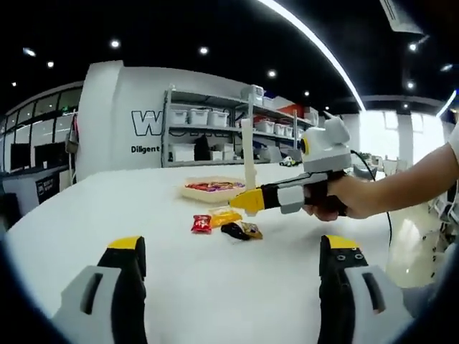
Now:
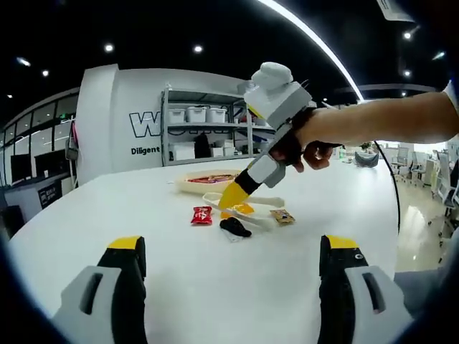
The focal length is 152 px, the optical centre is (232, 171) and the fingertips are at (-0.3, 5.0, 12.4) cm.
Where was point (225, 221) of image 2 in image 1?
[225, 226]
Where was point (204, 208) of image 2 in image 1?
[204, 216]
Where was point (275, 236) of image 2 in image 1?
[274, 242]
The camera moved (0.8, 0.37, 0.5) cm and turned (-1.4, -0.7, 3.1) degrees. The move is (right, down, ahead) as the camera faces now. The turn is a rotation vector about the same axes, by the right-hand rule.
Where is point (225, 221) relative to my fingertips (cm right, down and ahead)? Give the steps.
Same point in image 1: (225, 226)
Lens distortion: small
With the camera's turn undone = (225, 226) rotated by (1.4, 0.7, -3.1) degrees = (230, 222)
Parallax in x = 230 - 225 = 5 px, too small to triangulate
Depth: about 19.6 cm
Right of the camera: about -0.9 cm
Down from the camera: about 6.8 cm
From the fingertips = (right, down, depth) - fingertips = (-0.9, 6.8, 19.6) - (-0.3, 5.0, 12.4) = (-0.6, 1.8, 7.2) cm
Would the fingertips close on that exact spot? no
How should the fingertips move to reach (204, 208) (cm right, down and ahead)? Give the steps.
Same point in image 1: (204, 216)
Lens distortion: small
With the camera's turn undone = (204, 216) rotated by (1.4, 0.7, -3.1) degrees = (208, 213)
Parallax in y = 213 - 208 = 5 px, too small to triangulate
Depth: about 24.2 cm
Right of the camera: about -4.7 cm
Down from the camera: about 6.1 cm
From the fingertips = (right, down, depth) - fingertips = (-4.7, 6.1, 24.2) - (-0.3, 5.0, 12.4) = (-4.4, 1.1, 11.8) cm
Would the fingertips close on that exact spot? no
